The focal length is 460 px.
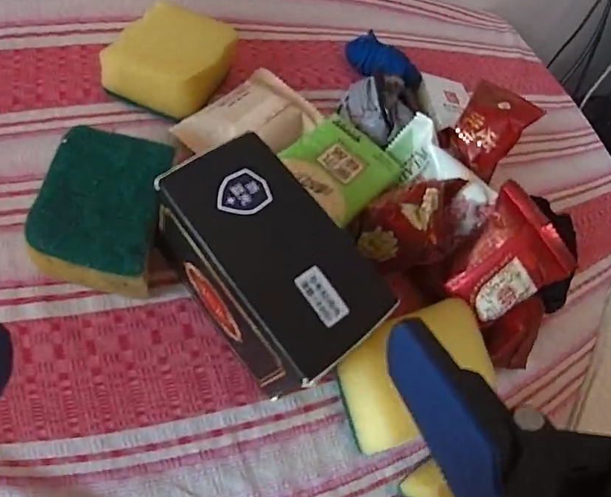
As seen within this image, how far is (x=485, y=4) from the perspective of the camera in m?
0.460

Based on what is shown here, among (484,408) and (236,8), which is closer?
(484,408)

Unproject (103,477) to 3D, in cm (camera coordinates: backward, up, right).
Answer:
(-14.8, -9.2, -7.2)

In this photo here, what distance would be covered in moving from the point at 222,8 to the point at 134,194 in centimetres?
18.3

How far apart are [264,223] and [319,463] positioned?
10.7 cm

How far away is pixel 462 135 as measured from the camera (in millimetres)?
241

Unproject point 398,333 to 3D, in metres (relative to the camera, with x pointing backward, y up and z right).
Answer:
(-0.110, -0.021, 0.023)

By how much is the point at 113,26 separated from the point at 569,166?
0.392m

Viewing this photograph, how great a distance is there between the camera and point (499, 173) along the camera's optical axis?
1.035 ft

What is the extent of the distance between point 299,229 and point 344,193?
0.198ft

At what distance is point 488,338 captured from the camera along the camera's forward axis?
8.53 inches

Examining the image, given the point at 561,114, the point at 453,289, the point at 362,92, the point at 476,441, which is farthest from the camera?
the point at 561,114

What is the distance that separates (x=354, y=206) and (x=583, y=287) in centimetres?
21.5

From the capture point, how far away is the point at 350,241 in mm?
165

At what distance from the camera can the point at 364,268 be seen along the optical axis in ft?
0.533

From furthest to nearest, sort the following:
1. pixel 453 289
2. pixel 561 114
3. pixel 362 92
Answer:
pixel 561 114, pixel 362 92, pixel 453 289

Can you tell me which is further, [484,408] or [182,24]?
[182,24]

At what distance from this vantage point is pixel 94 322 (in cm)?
17.3

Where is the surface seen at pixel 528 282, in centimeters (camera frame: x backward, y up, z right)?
(-20.5, -1.9, 11.1)

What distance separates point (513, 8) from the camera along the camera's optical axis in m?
0.488

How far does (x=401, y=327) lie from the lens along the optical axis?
10.8 cm

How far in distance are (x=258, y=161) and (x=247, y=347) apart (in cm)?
6.9
